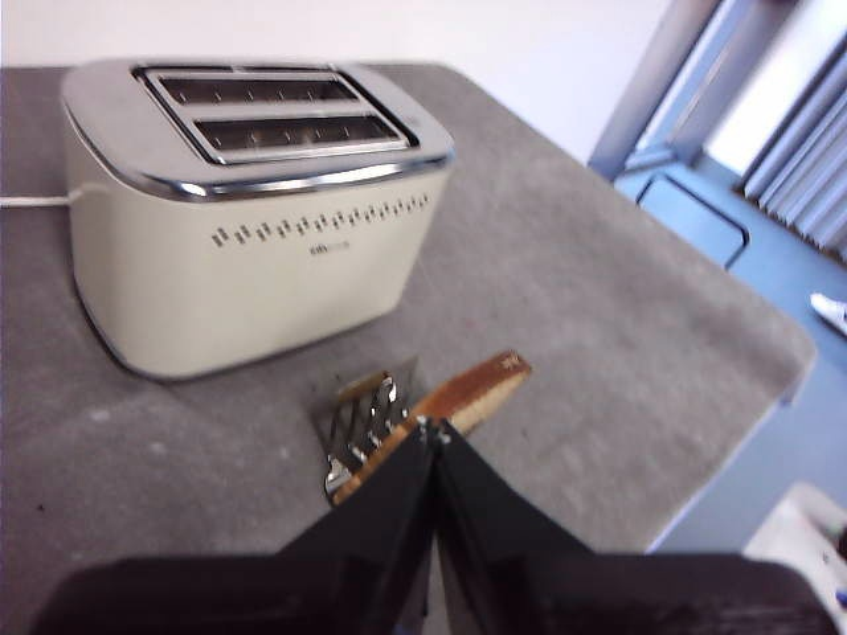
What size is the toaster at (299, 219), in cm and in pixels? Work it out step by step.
True size: about 25.0 cm
Opposite edges: (70, 219), (430, 219)
Size in the image = 430 - 70 = 360 px
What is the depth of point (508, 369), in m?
0.35
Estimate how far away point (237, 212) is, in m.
0.34
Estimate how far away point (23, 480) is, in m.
0.36
